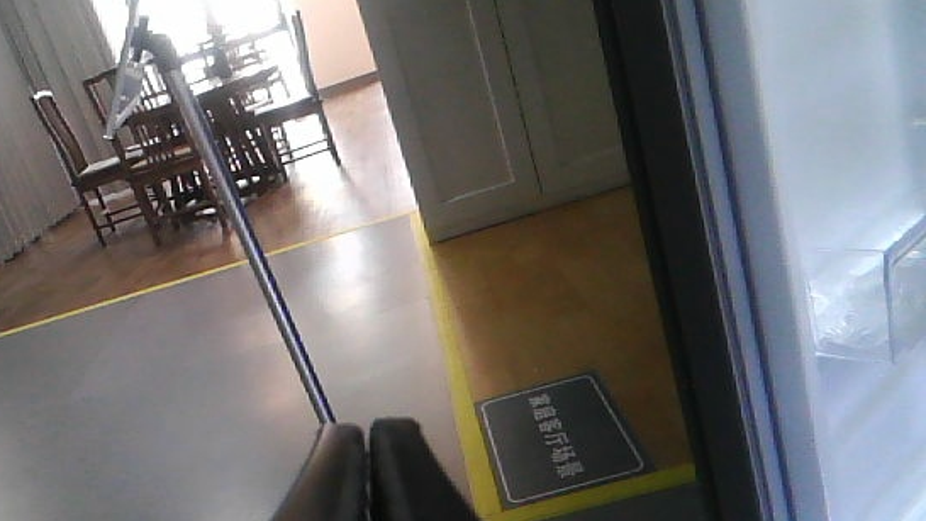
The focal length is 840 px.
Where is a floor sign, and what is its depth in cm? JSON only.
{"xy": [560, 436], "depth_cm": 187.5}
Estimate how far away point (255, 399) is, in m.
2.587
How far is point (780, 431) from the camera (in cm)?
62.2
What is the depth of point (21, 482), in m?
2.570
